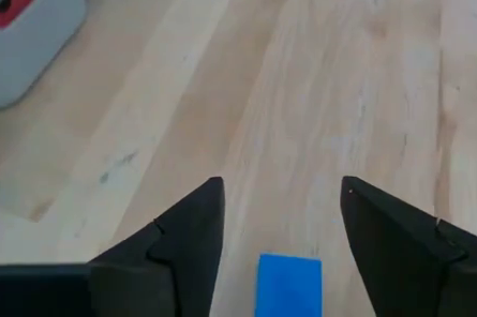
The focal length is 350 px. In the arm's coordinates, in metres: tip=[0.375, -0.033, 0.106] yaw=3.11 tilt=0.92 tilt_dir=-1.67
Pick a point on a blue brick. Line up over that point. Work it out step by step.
Blue brick: at (288, 282)
Spot straight below the gripper: (250, 261)
Gap right in the picture: about 0.017 m
Gap up in the picture: about -0.016 m
Picture right, in the arm's axes = (cos(yaw), sin(yaw)) = (cos(3.11), sin(3.11)) = (-1.000, 0.032)
Picture up, in the arm's axes = (-sin(yaw), cos(yaw)) = (-0.032, -1.000)
Move = gap right * picture right + gap up * picture up = 0.017 * (-1.000, 0.032) + (-0.016) * (-0.032, -1.000) = (-0.016, 0.017) m
Target = tip + move = (0.375, -0.033) + (-0.016, 0.017) = (0.359, -0.016) m
Distance to move = sqrt((-0.016)^2 + 0.017^2) = 0.023 m
Lined up already (within 0.02 m)? 0.023 >= 0.02, so no
